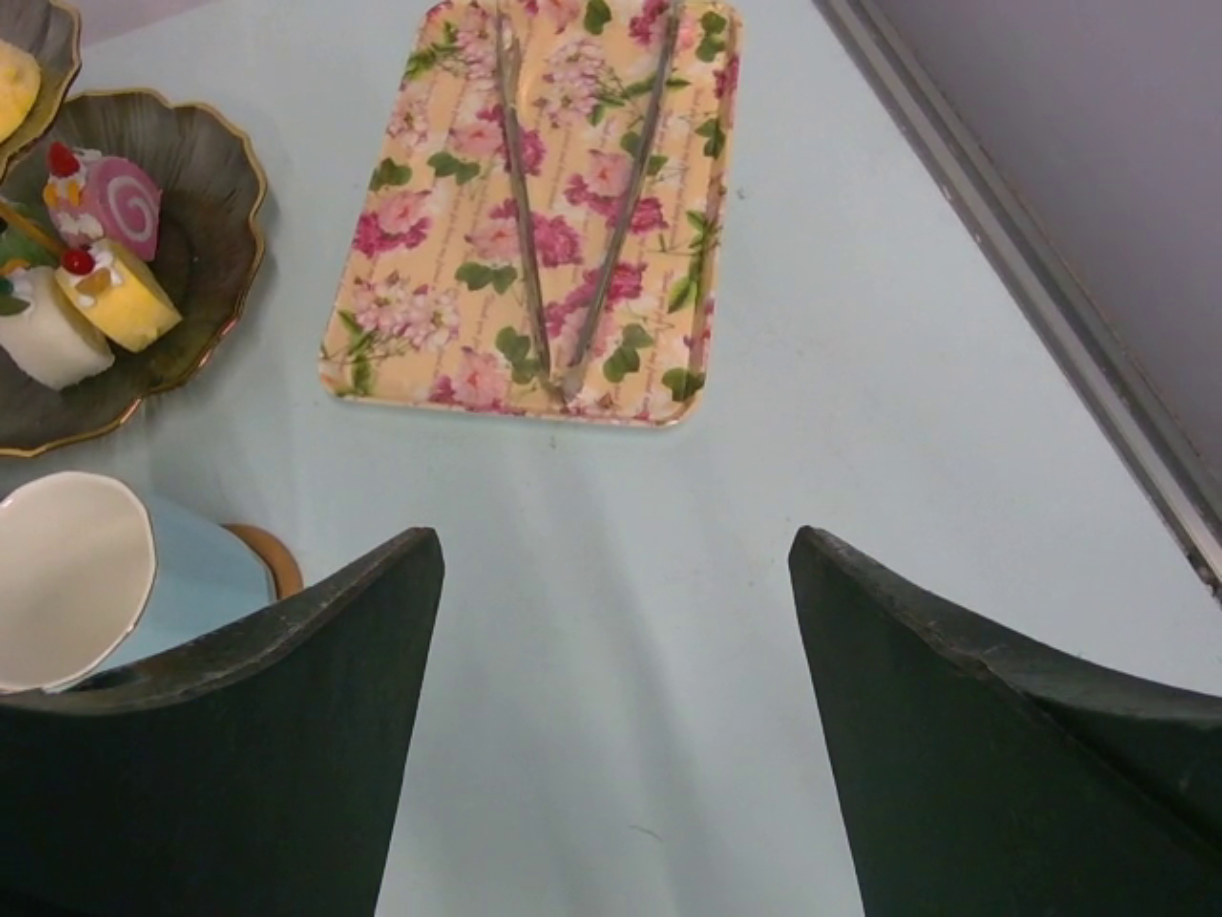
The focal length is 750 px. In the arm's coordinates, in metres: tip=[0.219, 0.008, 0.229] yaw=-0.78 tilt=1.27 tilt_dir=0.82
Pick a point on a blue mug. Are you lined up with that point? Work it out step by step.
Blue mug: at (117, 577)
Going straight down, the gripper lands at: (675, 668)
Gap right in the image ≈ -0.218 m
Gap up in the image ≈ 0.029 m
Image right, in the arm's axes = (cos(yaw), sin(yaw)) = (cos(-0.78), sin(-0.78)) = (0.711, -0.703)
Image up, in the arm's axes = (-sin(yaw), cos(yaw)) = (0.703, 0.711)
Move = gap right × image right + gap up × image up = -0.218 × (0.711, -0.703) + 0.029 × (0.703, 0.711) = (-0.135, 0.174) m
Target = tip + move = (0.219, 0.008) + (-0.135, 0.174) = (0.084, 0.182) m
Distance to move = √((-0.135)² + 0.174²) = 0.220 m
Lined up (within 0.02 m)? 0.220 ≥ 0.02, so no
